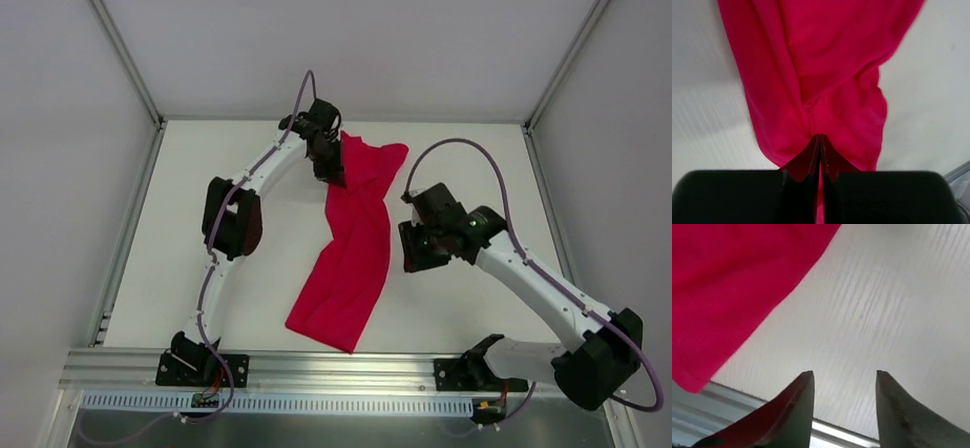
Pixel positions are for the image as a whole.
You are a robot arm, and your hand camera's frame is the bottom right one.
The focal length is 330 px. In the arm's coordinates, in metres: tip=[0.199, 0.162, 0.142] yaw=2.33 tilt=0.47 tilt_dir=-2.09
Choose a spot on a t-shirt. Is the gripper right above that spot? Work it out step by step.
T-shirt: pixel (702, 243)
Spot straight below the gripper: (869, 293)
Error right in the picture ≈ -0.132 m
Error up in the picture ≈ 0.040 m
Picture right, in the arm's axes = (cos(yaw), sin(yaw)) = (cos(2.33), sin(2.33)) = (-0.688, 0.725)
Picture up, in the arm's axes = (-sin(yaw), cos(yaw)) = (-0.725, -0.688)
Move = error right × picture right + error up × picture up = -0.132 × (-0.688, 0.725) + 0.040 × (-0.725, -0.688) = (0.062, -0.123) m
Goal = tip + move = (0.199, 0.162) + (0.062, -0.123) = (0.261, 0.039) m
Distance to move = √(0.062² + (-0.123)²) = 0.138 m
Lined up (within 0.02 m)? 0.138 ≥ 0.02, so no
